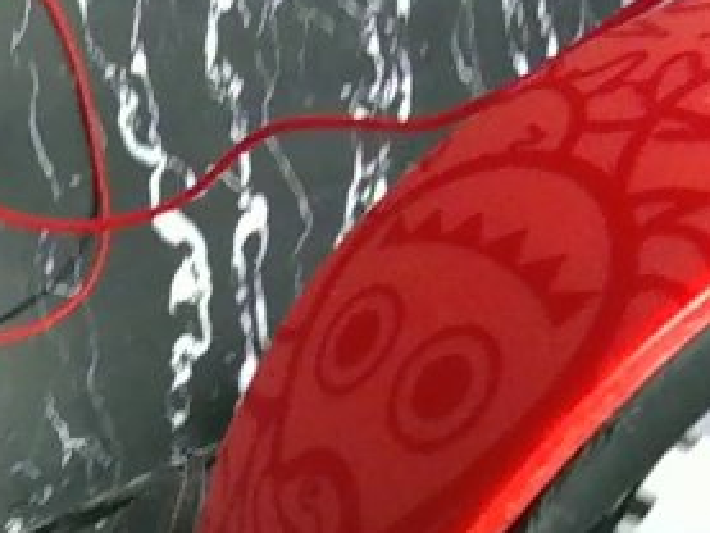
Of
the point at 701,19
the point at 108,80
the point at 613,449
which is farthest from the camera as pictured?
the point at 108,80

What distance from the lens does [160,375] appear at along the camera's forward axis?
19.10 inches

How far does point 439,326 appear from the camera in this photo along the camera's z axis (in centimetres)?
8.5

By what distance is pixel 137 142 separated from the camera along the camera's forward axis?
467 mm

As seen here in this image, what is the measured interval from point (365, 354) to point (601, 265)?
0.021 m

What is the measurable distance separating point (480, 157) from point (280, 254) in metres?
0.438

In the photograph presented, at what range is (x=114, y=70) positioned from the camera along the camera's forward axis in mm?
455

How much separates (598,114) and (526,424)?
3.0 centimetres

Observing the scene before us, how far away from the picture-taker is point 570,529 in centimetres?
7.6

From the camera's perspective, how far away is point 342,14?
1.806ft

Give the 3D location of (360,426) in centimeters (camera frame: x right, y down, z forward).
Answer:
(0.0, 1.2, 8.5)

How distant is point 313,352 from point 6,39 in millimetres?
361

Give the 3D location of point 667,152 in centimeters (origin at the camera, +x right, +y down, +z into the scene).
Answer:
(2.3, -0.8, 8.4)

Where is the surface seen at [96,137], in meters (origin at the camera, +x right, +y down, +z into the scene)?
(-0.106, -0.052, 0.451)

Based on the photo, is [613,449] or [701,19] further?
[701,19]

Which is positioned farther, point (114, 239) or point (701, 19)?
point (114, 239)

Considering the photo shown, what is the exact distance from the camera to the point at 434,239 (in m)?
0.093

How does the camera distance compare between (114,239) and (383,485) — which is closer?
(383,485)

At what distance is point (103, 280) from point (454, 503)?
40.1cm

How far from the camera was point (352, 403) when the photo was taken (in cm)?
8.7

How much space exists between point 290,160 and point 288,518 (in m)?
0.454

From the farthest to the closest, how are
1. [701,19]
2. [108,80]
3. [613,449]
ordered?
1. [108,80]
2. [701,19]
3. [613,449]

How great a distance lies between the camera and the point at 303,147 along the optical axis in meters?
0.540
